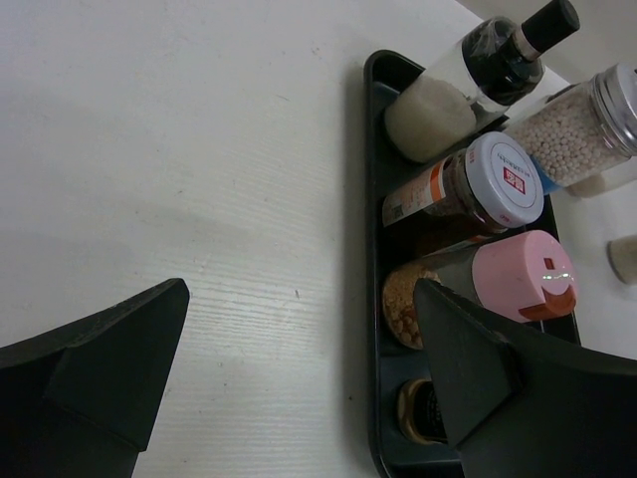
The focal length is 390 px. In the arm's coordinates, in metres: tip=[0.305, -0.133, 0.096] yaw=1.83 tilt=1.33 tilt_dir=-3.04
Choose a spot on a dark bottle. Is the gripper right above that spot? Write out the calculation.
Dark bottle: at (494, 67)
Spot straight below the gripper: (224, 326)
Offset right in the picture ≈ 0.131 m
Offset up in the picture ≈ 0.164 m
Picture right, in the arm's axes = (cos(yaw), sin(yaw)) = (cos(1.83), sin(1.83)) = (-0.256, 0.967)
Picture up, in the arm's axes = (-sin(yaw), cos(yaw)) = (-0.967, -0.256)
Move = offset right · picture right + offset up · picture up = 0.131 · (-0.256, 0.967) + 0.164 · (-0.967, -0.256) = (-0.192, 0.085) m
Goal = tip + move = (0.305, -0.133) + (-0.192, 0.085) = (0.113, -0.048) m
Length of the move = √((-0.192)² + 0.085²) = 0.210 m
Lined up (within 0.02 m)? 0.210 ≥ 0.02, so no
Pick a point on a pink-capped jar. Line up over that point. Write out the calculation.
Pink-capped jar: at (519, 276)
Spot straight below the gripper: (224, 326)
Offset right in the picture ≈ 0.115 m
Offset up in the picture ≈ 0.018 m
Picture right, in the arm's axes = (cos(yaw), sin(yaw)) = (cos(1.83), sin(1.83)) = (-0.256, 0.967)
Picture up, in the arm's axes = (-sin(yaw), cos(yaw)) = (-0.967, -0.256)
Move = offset right · picture right + offset up · picture up = 0.115 · (-0.256, 0.967) + 0.018 · (-0.967, -0.256) = (-0.047, 0.107) m
Goal = tip + move = (0.305, -0.133) + (-0.047, 0.107) = (0.258, -0.026) m
Length of the move = √((-0.047)² + 0.107²) = 0.117 m
Lined up to begin with (within 0.02 m)? 0.117 ≥ 0.02, so no
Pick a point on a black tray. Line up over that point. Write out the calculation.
Black tray: at (394, 363)
Spot straight below the gripper: (224, 326)
Offset right in the picture ≈ 0.123 m
Offset up in the picture ≈ -0.014 m
Picture right, in the arm's axes = (cos(yaw), sin(yaw)) = (cos(1.83), sin(1.83)) = (-0.256, 0.967)
Picture up, in the arm's axes = (-sin(yaw), cos(yaw)) = (-0.967, -0.256)
Move = offset right · picture right + offset up · picture up = 0.123 · (-0.256, 0.967) + (-0.014) · (-0.967, -0.256) = (-0.018, 0.123) m
Goal = tip + move = (0.305, -0.133) + (-0.018, 0.123) = (0.287, -0.010) m
Length of the move = √((-0.018)² + 0.123²) = 0.124 m
Lined up to begin with (within 0.02 m)? 0.124 ≥ 0.02, so no
